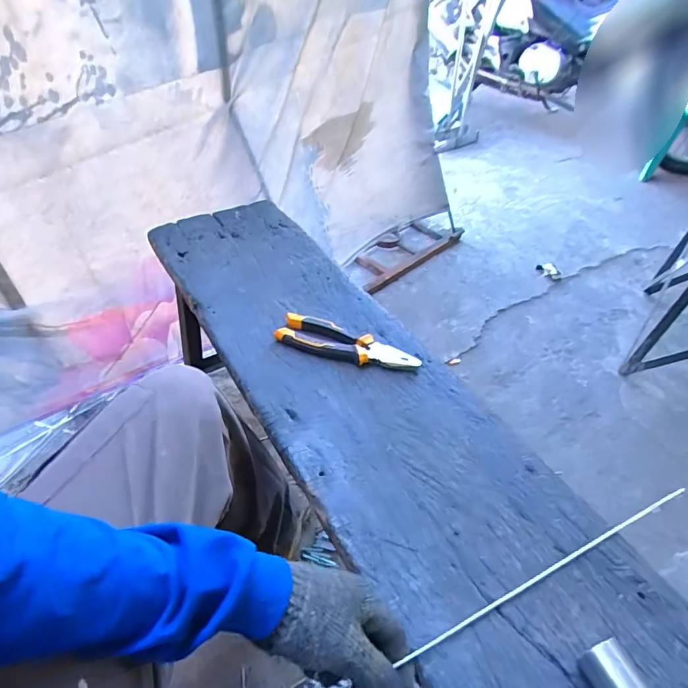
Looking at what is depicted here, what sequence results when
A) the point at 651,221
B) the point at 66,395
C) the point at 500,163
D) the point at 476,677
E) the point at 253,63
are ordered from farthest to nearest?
1. the point at 500,163
2. the point at 651,221
3. the point at 253,63
4. the point at 66,395
5. the point at 476,677

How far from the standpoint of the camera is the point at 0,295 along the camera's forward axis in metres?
0.858

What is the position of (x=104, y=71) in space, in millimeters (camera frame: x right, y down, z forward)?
(-444, -505, 843)

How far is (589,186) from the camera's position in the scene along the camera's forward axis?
1.867m

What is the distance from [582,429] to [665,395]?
254 mm

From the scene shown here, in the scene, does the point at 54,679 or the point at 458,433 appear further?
the point at 458,433

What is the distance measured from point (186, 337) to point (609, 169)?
6.634ft

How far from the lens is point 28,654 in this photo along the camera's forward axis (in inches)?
11.15

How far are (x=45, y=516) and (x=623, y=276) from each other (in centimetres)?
161.9

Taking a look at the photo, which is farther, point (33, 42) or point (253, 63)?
point (253, 63)

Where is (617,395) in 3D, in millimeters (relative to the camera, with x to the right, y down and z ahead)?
(655, 122, 1090)

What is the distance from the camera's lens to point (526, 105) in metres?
2.273

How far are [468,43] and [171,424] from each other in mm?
2365

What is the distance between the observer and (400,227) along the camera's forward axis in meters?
1.553

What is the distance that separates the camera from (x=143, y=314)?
1020mm

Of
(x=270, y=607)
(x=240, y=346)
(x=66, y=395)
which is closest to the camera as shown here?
(x=270, y=607)

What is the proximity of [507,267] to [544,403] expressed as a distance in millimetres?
553

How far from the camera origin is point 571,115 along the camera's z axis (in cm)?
237.6

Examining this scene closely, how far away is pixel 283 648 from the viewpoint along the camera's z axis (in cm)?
32.3

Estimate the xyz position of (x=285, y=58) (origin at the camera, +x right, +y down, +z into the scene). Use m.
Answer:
(-0.144, -0.695, 1.109)

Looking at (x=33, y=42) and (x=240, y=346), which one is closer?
(x=240, y=346)

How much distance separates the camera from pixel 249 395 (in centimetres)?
57.4

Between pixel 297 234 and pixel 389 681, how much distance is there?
0.689m
